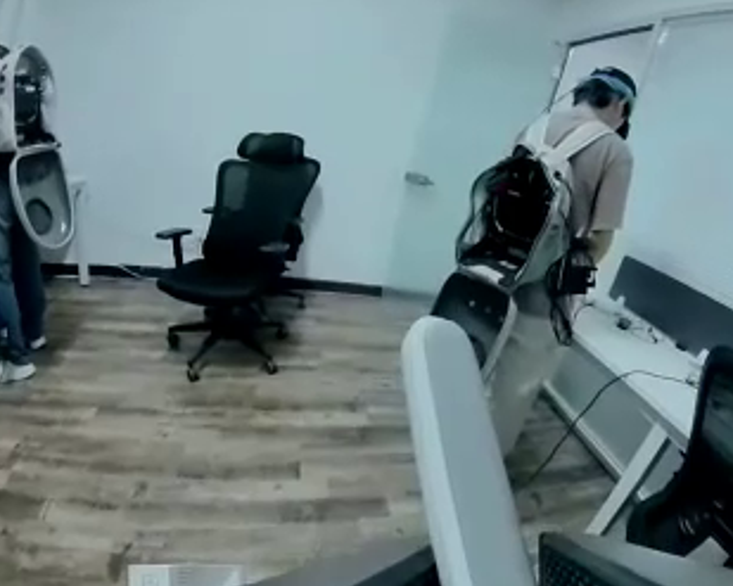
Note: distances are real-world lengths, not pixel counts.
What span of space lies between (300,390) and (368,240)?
56.86 inches

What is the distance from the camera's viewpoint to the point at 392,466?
1404 millimetres

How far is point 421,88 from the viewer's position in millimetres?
2540

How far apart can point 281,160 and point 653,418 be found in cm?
235.3

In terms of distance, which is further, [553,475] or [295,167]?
[295,167]

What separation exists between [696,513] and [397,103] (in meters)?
2.878

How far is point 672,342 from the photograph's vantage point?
1.046 metres

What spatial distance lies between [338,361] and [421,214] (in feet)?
4.478

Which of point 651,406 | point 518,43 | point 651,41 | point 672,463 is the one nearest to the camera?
point 651,406

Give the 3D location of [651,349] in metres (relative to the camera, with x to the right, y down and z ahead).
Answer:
(0.971, 0.174, 0.964)

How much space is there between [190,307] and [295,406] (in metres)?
1.258

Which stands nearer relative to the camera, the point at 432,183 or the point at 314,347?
the point at 314,347

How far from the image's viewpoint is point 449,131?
2.637 m

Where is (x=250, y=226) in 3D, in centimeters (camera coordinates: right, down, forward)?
(-67.2, -38.3, 220.0)

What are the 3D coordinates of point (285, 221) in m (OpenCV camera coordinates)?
(-0.483, -0.421, 2.272)

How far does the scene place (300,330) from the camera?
242.7 centimetres

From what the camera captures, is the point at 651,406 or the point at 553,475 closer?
the point at 651,406

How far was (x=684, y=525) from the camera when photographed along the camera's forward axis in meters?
0.511

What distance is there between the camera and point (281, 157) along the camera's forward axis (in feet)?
7.563

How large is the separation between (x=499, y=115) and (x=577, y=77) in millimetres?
653

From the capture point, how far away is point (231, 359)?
2.037m

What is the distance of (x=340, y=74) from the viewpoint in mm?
2500

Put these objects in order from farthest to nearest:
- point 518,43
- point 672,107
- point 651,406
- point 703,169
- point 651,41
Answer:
point 518,43 → point 651,41 → point 672,107 → point 703,169 → point 651,406
